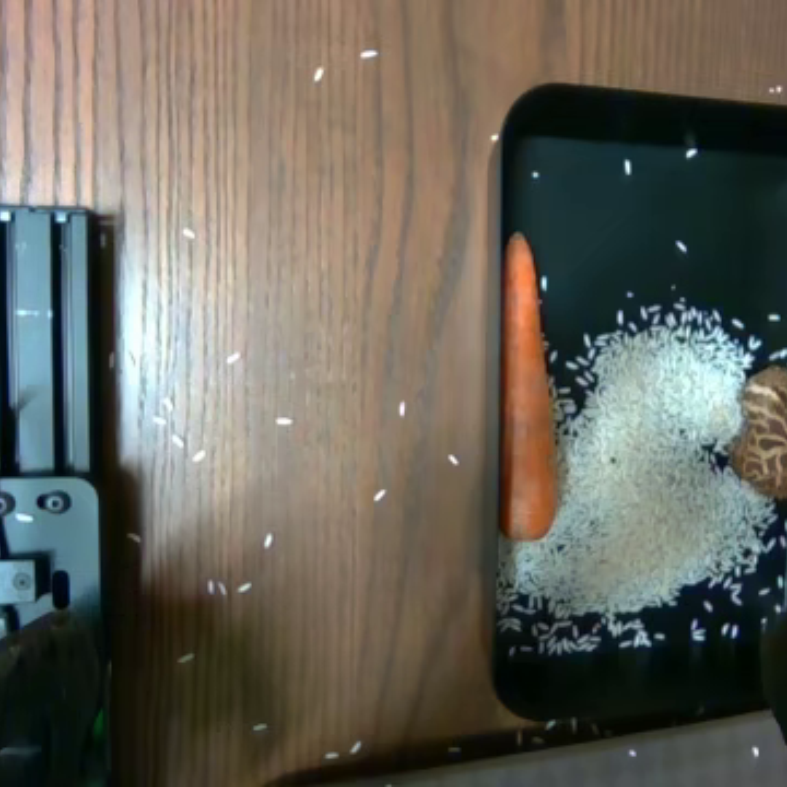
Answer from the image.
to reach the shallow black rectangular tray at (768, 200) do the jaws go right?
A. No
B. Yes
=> B
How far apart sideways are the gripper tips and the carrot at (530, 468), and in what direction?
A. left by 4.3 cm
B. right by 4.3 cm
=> B
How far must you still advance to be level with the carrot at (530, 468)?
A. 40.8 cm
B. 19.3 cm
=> B
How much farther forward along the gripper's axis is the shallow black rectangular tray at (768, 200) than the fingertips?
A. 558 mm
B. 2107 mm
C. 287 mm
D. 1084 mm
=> C
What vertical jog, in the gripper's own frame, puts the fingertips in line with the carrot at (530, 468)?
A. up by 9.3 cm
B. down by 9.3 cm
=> B
